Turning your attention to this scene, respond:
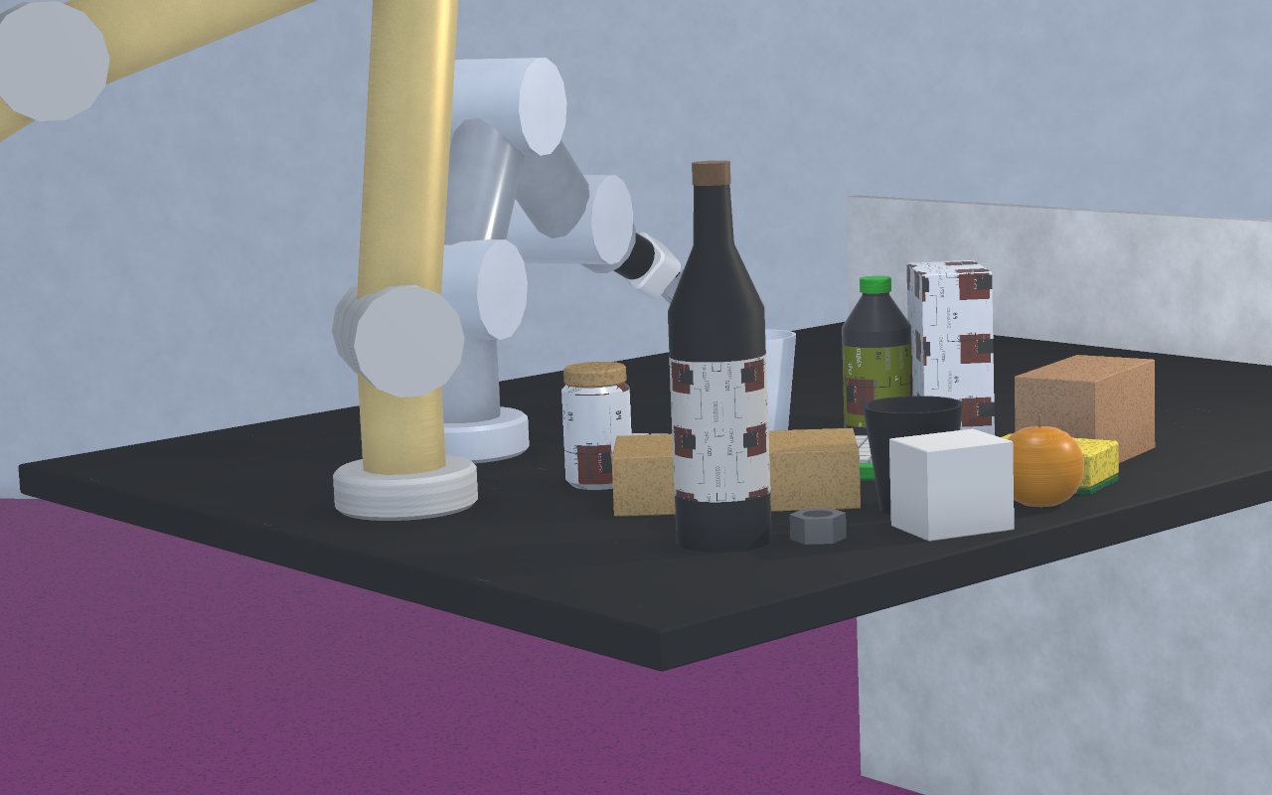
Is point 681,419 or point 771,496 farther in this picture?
point 771,496

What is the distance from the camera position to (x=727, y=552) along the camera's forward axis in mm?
1969

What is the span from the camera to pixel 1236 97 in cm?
458.4

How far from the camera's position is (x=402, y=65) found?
209.6cm

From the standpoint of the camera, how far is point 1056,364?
7.500 feet

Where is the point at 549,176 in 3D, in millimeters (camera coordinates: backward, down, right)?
(-2522, -221, -87)

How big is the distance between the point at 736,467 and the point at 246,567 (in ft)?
9.12

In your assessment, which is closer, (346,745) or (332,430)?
(332,430)

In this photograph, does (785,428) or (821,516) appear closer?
(821,516)

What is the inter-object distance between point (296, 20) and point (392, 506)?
3.02 meters

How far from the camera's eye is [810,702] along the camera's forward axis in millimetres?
3640

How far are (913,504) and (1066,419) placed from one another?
27.4 cm

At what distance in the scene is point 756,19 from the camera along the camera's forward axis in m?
4.77

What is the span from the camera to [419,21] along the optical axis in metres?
2.09

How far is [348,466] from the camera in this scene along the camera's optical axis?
219.2 centimetres

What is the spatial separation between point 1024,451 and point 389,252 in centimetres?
55.2

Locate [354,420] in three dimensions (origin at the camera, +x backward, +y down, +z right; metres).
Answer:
(-2.617, 0.024, -0.292)
